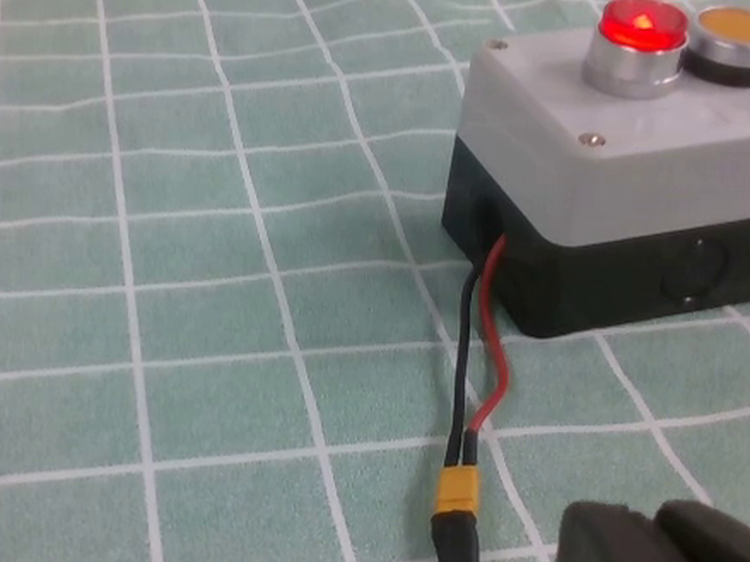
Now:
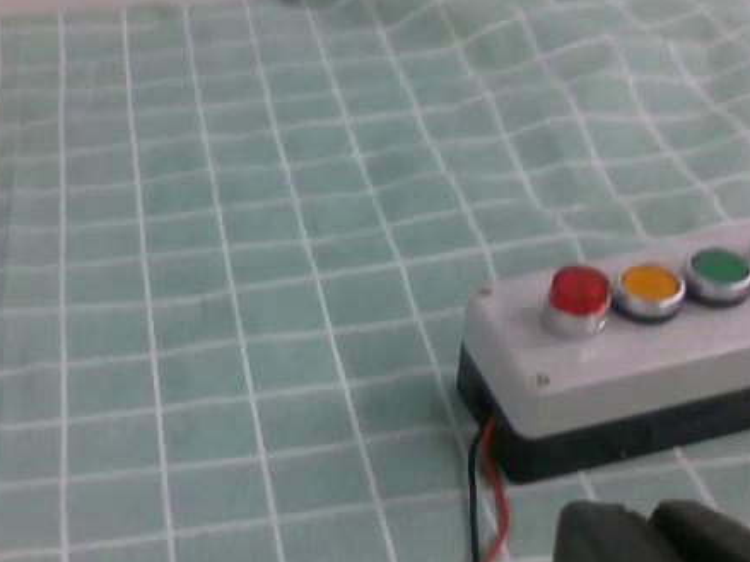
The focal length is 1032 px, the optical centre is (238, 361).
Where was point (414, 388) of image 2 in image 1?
[355, 218]
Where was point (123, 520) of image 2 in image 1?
out of view
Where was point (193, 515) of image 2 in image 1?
[15, 356]
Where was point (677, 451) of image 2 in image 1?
[731, 308]
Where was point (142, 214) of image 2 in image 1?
out of view
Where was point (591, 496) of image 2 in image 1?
[609, 360]
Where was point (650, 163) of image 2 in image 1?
hidden
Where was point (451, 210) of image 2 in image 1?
[409, 29]
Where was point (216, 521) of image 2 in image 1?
[48, 366]
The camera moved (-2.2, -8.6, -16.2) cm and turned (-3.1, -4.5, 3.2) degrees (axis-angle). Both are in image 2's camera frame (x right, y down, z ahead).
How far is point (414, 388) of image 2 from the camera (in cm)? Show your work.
Match in image 1: (355, 218)
Lens distortion: small
With the camera's turn undone = (355, 218) rotated by (3.1, 4.5, -3.2) degrees = (429, 150)
Shift in y = 150 − 388 = -238 px
Pixels from centre = 150 − 361 = -211 px
Depth = (focal length × move down − pixels from centre × move ahead) / shift = (1032 × (-8.6) − (-211) × (-16.2)) / (-238) = (-8875.2 − 3418.2) / (-238) = -12293.4 / (-238) = 51.7 cm
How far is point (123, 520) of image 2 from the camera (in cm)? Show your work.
Match in image 1: out of view, so can't triangulate
Estimated depth ≈ 47.6 cm
